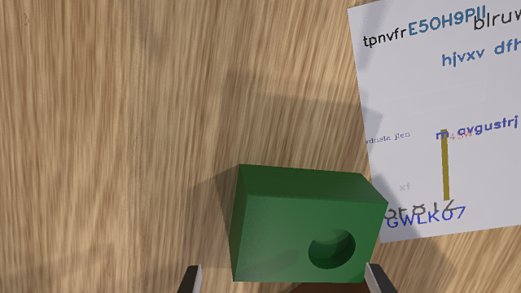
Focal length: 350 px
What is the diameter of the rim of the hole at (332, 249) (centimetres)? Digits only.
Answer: 2.3
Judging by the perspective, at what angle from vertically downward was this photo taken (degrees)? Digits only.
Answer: 24
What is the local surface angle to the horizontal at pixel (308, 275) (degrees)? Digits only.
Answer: 0
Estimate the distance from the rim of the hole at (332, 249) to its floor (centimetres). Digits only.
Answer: 0.7
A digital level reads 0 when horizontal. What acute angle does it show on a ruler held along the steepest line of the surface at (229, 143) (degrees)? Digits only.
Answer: 0
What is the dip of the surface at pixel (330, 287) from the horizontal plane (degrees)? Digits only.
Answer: 90
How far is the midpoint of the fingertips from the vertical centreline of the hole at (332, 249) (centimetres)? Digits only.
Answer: 3.0
